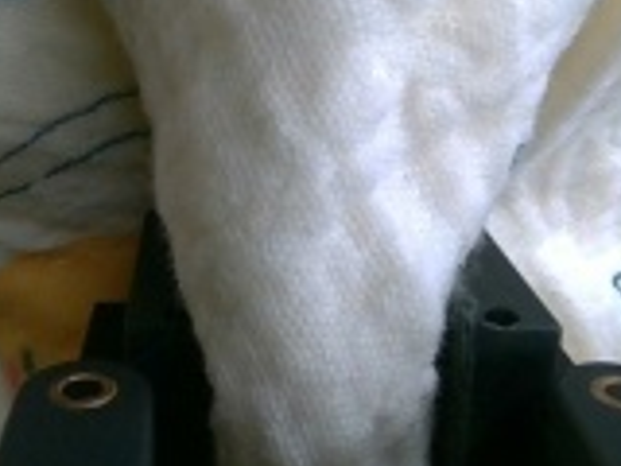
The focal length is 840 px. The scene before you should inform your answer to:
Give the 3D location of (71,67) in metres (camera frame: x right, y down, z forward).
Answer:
(-0.025, -0.018, 0.087)

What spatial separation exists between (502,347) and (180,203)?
3.1cm

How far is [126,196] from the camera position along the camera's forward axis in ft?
0.311

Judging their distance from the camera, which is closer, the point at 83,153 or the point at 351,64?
the point at 351,64

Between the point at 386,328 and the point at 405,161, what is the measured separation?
0.58 inches

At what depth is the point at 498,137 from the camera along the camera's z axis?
7.9cm

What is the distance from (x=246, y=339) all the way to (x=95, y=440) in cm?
1.6

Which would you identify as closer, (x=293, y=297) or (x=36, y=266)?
(x=293, y=297)

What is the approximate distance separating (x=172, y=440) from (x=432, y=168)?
35mm

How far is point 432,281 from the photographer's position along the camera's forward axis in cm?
7.7

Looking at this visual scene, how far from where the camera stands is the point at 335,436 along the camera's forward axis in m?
0.076

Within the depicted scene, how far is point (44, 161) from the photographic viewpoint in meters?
0.091

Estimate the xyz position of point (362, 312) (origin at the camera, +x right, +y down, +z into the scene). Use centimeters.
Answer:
(0.4, 0.7, 7.4)

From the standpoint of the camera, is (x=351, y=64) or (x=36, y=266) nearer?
(x=351, y=64)

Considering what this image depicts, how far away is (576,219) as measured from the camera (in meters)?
0.108

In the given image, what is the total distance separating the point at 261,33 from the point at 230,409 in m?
0.033

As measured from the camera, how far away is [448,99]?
7.5cm

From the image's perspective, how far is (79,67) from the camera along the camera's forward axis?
0.087 meters

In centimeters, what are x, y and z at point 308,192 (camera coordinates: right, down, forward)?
(0.0, -0.3, 7.2)

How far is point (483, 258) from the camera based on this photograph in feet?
0.291

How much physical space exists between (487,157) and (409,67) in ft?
0.040
